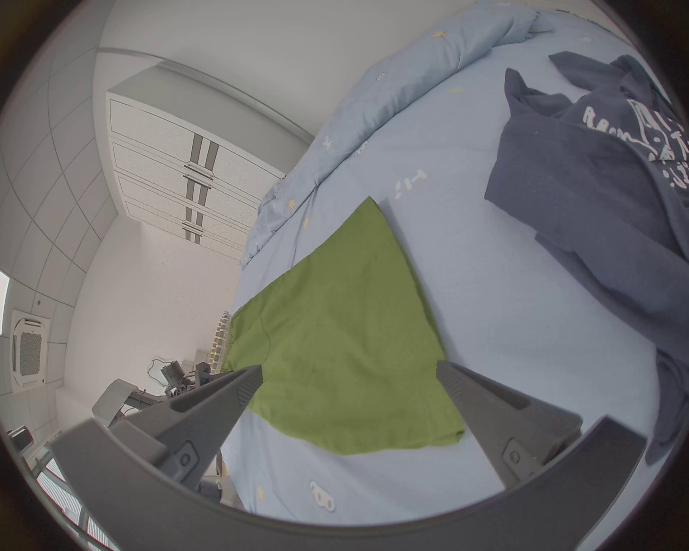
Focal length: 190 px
**Estimate the camera's range to the point at x=181, y=306.**
206.4 cm

**Compare the depth of the point at x=219, y=187 and the point at x=419, y=213. Which is farther?**
The point at x=219, y=187

**What's the distance from my viewpoint to the point at x=208, y=280?**
214.0 cm

